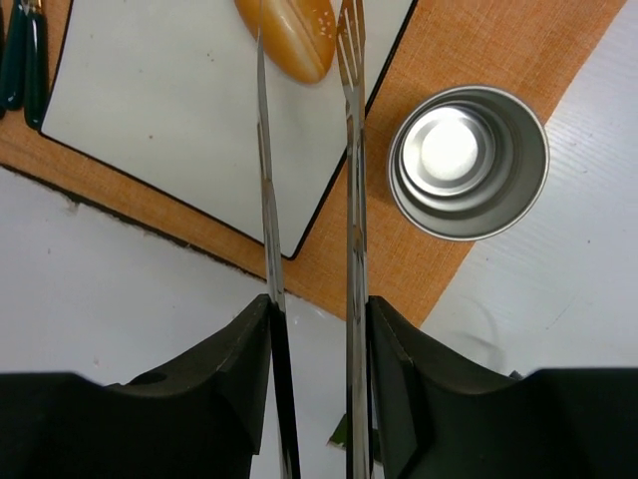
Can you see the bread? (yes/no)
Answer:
Yes.
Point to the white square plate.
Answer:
column 150, row 90
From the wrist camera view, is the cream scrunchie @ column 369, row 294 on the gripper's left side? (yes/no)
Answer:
I can't spot any cream scrunchie.
